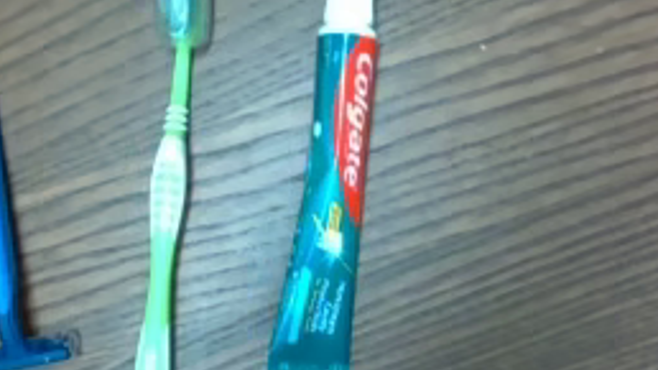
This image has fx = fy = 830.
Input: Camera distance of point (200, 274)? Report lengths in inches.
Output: 12.4
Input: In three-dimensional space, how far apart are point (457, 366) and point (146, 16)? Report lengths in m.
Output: 0.178
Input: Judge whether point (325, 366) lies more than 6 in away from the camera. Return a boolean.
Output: true
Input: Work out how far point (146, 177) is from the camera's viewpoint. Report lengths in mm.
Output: 318
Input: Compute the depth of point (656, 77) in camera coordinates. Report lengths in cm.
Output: 31.5
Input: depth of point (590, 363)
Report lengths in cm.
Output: 30.9
